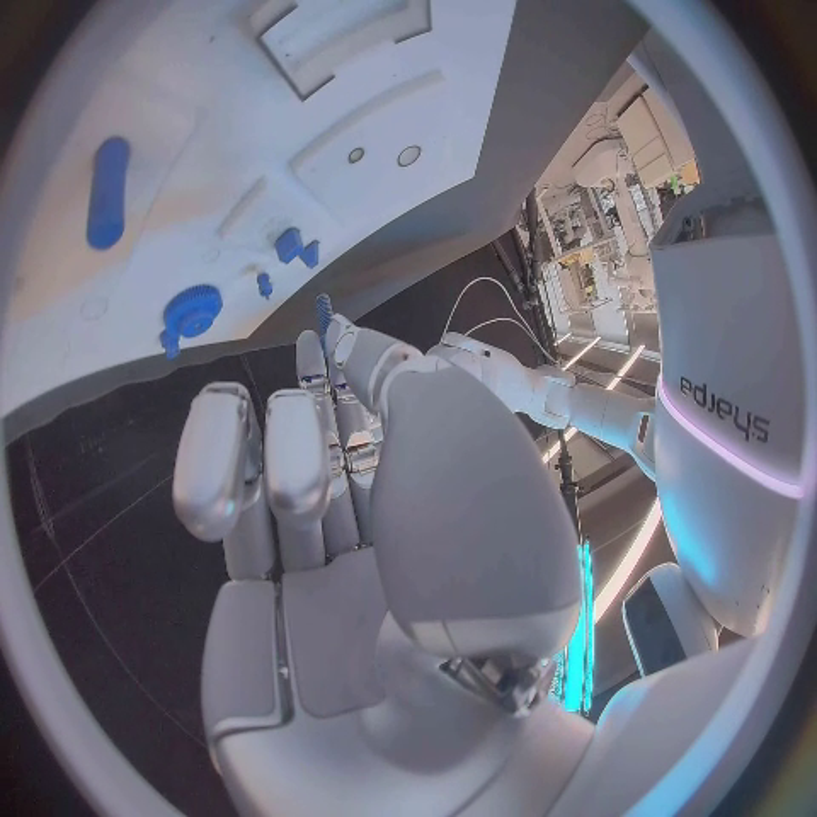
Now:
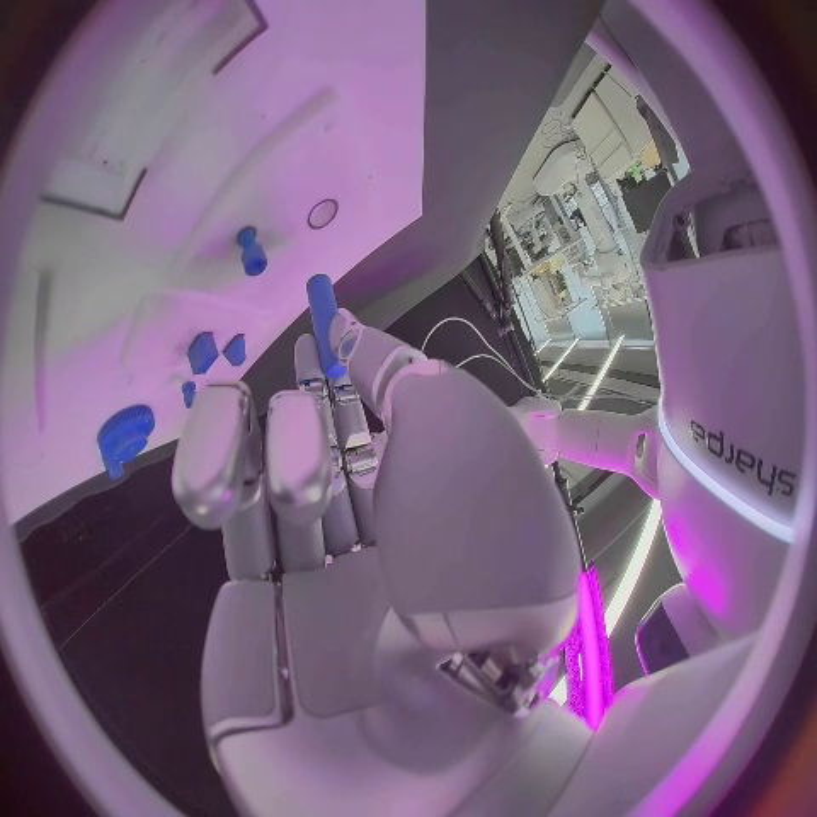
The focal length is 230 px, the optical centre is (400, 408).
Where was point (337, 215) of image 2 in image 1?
[418, 159]
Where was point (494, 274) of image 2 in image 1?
[524, 251]
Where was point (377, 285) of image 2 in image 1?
[424, 232]
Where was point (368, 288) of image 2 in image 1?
[417, 233]
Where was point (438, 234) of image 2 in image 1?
[483, 197]
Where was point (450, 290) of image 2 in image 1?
[483, 255]
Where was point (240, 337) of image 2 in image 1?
[316, 244]
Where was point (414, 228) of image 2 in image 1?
[465, 187]
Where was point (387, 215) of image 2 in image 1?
[449, 170]
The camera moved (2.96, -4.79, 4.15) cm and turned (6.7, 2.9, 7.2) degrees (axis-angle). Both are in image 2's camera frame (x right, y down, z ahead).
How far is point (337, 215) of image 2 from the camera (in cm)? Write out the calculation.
In image 1: (418, 159)
Lens distortion: too large to triangulate
Depth: about 13.8 cm
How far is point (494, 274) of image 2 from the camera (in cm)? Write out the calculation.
In image 1: (524, 251)
Lens distortion: too large to triangulate
Depth: about 64.6 cm
